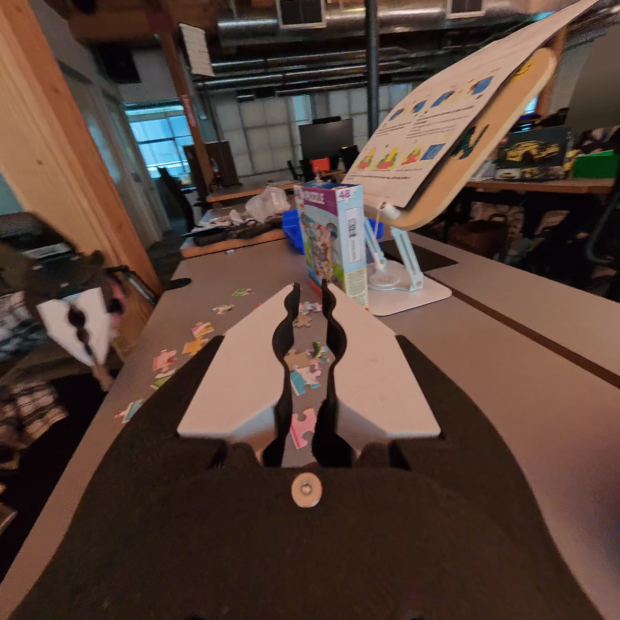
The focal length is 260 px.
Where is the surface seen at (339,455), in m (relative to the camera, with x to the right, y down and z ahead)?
(0.028, 0.141, 0.251)

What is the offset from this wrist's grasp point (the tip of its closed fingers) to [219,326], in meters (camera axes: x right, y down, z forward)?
(-0.172, 0.046, 0.337)

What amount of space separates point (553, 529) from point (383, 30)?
590.7cm

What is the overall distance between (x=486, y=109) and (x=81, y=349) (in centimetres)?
56.7

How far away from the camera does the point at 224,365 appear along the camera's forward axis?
0.082 m

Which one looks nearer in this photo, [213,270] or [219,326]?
[219,326]

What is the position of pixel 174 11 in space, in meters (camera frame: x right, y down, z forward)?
(-1.787, -3.941, 3.431)

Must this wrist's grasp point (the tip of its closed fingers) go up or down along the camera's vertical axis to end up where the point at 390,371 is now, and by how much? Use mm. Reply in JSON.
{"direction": "down", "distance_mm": 34}

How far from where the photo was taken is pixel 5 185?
209.6 centimetres

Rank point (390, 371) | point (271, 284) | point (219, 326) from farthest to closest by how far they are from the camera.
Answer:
point (271, 284), point (219, 326), point (390, 371)

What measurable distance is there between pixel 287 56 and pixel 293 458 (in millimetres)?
6249

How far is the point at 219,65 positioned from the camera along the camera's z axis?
433.3cm

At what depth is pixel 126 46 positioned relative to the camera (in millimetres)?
3917

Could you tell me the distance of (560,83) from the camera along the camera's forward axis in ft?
15.893

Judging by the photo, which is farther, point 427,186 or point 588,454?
point 427,186

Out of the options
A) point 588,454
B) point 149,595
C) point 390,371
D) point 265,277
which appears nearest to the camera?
point 149,595

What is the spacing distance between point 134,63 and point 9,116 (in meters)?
5.414

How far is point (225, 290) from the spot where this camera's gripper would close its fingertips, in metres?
0.525

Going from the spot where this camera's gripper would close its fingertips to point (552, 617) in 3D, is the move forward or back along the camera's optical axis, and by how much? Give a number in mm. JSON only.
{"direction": "back", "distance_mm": 116}

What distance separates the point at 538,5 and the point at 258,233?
23.176 feet

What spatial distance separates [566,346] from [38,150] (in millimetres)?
1120

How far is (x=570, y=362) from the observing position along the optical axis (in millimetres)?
309

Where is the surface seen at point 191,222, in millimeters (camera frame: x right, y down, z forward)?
(-1156, -848, 2534)

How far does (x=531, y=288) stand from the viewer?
45.9 cm

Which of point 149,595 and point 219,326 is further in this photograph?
point 219,326

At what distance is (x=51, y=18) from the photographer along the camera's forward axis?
3.021 m

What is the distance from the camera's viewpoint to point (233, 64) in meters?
4.418
